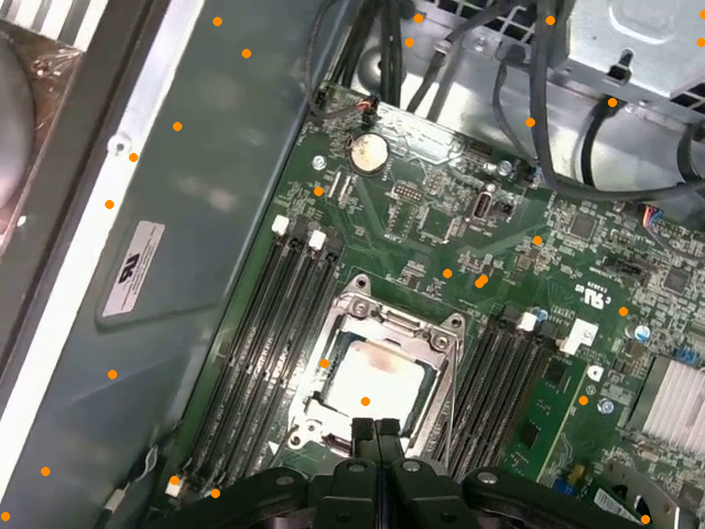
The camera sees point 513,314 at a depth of 23 cm.
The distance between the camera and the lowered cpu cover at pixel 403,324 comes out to 23 cm.
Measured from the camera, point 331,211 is 24 cm away.
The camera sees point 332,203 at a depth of 24 cm.
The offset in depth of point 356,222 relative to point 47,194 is 15 cm.
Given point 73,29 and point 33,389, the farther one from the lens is point 73,29.
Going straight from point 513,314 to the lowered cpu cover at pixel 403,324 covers 6 cm.
